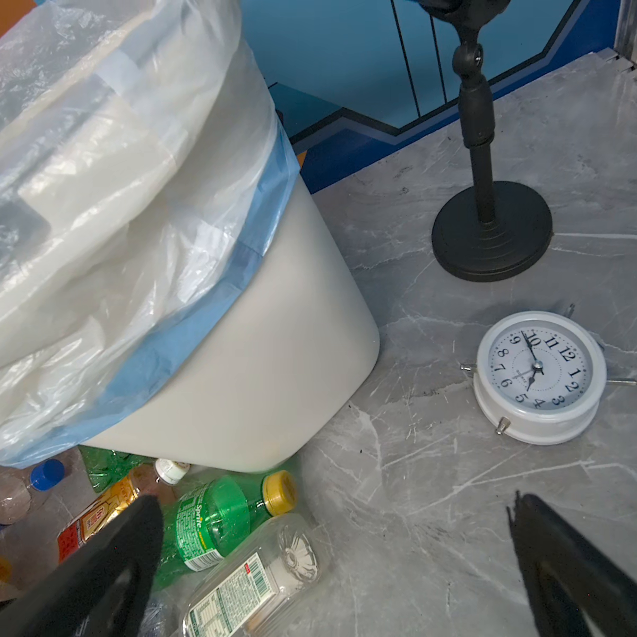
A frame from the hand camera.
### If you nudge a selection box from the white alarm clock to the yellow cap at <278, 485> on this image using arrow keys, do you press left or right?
left

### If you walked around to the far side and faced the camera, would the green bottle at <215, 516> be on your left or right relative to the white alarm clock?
right

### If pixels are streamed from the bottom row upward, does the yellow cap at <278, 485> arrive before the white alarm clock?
yes

